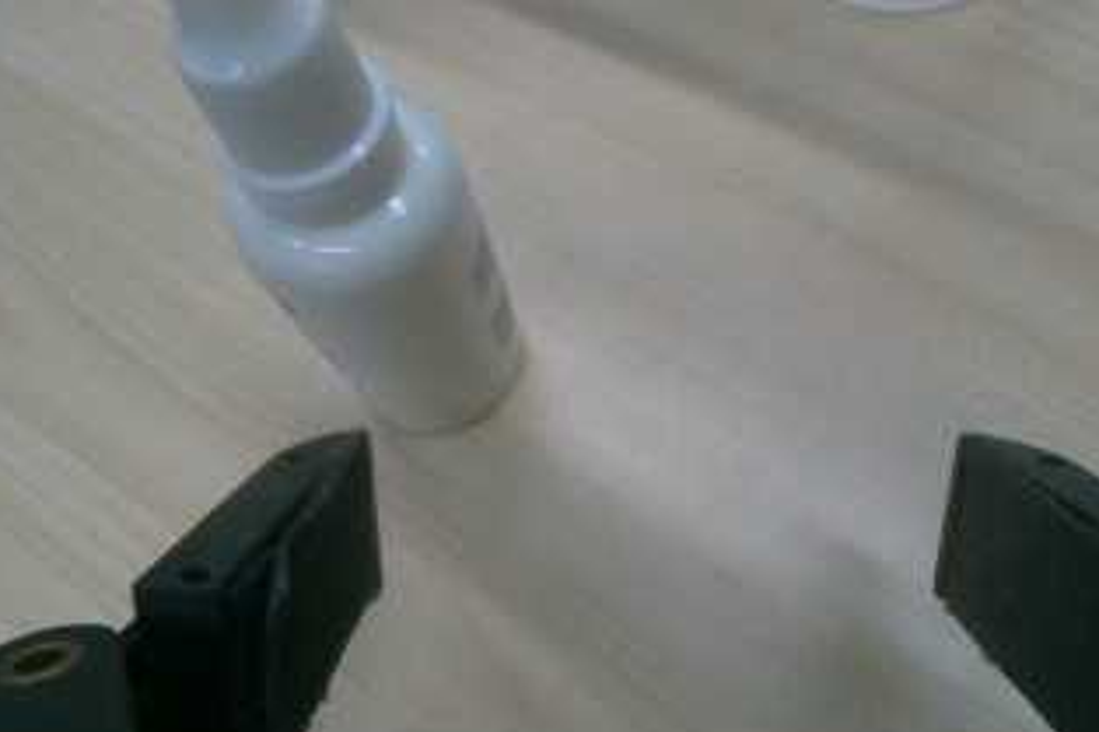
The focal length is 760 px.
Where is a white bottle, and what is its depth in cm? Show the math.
Pixel: (355, 215)
Endpoints: (235, 243), (459, 161)
Size in pixels = sqrt((459 - 235)^2 + (243 - 161)^2) = 239 px
Physical size ≈ 2.9 cm
Depth = focal length * physical size / size in pixels = 760 * 2.9 / 239 = 9.2 cm
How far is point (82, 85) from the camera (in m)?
0.17
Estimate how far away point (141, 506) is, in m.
0.13
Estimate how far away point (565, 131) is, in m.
0.16
